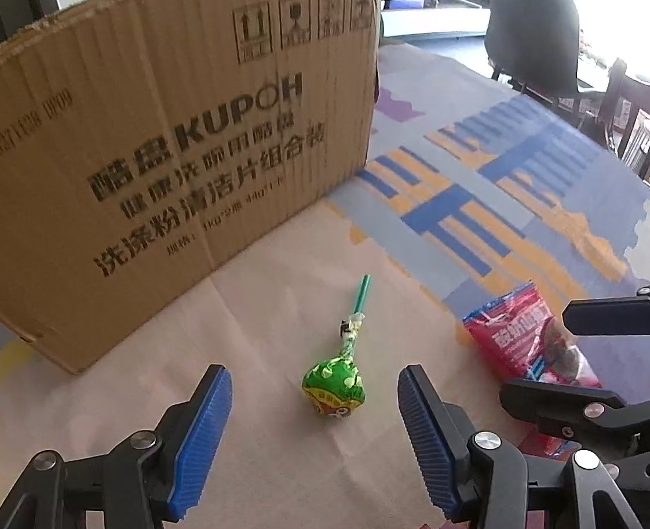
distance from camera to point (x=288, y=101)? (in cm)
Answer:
15.1
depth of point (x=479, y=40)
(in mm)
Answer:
2507
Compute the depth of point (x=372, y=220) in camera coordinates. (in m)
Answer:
0.215
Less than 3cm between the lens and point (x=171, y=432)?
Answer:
no
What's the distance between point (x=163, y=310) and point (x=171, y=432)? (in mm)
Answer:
115
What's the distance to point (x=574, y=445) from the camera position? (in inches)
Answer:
5.0
